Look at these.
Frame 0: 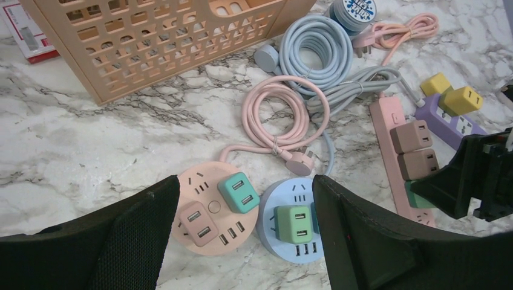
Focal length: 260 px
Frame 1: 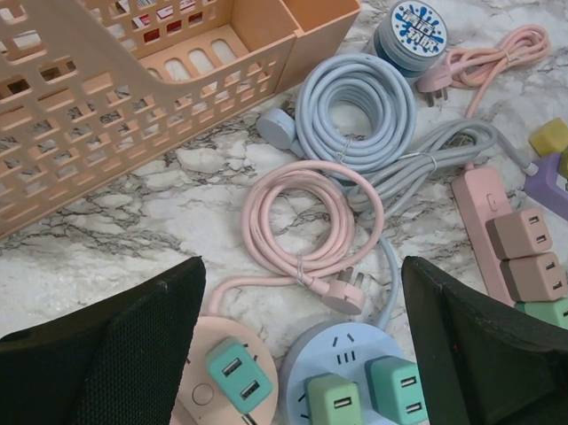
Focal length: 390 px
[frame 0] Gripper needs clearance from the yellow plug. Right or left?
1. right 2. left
2
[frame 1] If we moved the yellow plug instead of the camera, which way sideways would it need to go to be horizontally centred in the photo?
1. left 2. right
1
